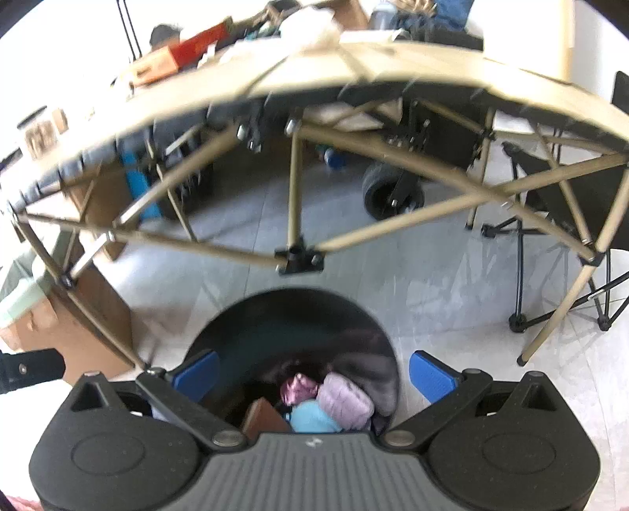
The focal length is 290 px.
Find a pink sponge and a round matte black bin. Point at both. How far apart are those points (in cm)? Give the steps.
Pink sponge: at (341, 398), depth ≈ 39.8 cm
Round matte black bin: at (276, 334), depth ≈ 37.8 cm
Offset across the image ≈ 13.3 cm
Depth offset = 39.8 - 37.8 = 2.0 cm
Distance = sqrt(offset across the image^2 + depth offset^2) = sqrt(13.3^2 + 2.0^2) = 13.4 cm
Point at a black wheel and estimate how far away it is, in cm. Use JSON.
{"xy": [381, 178], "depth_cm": 68.5}
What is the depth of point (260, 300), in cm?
32.6
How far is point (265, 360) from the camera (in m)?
0.407
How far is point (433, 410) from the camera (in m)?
0.066
